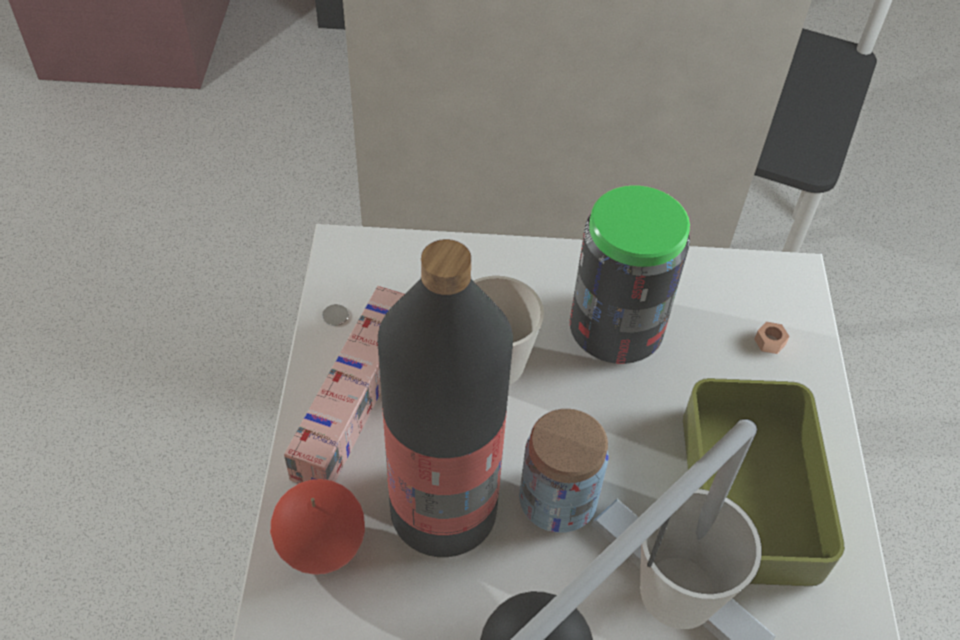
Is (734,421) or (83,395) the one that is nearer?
(734,421)

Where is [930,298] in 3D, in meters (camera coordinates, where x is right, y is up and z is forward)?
(0.955, 0.046, 2.204)

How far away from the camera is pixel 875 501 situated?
190.0 centimetres

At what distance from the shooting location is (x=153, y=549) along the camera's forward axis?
1.797 metres

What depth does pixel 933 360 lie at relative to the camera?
210.3 cm

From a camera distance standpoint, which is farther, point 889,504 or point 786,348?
point 889,504

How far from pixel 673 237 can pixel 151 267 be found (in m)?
1.587

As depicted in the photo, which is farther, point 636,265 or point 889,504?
point 889,504

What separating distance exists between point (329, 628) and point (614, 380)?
0.332 metres

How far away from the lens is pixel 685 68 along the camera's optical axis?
1.250 m

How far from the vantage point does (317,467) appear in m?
0.829

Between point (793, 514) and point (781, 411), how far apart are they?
0.333 ft

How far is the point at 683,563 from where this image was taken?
2.523 feet

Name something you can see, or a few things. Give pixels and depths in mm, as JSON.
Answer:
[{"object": "jar", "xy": [563, 470], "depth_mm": 772}, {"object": "nut", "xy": [769, 343], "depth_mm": 955}]

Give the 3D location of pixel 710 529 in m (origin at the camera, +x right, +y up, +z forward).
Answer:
(0.164, -0.149, 0.739)

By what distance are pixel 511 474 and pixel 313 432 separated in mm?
170

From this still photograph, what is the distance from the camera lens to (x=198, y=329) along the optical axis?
2.091 metres

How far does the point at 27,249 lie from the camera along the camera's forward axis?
86.88 inches
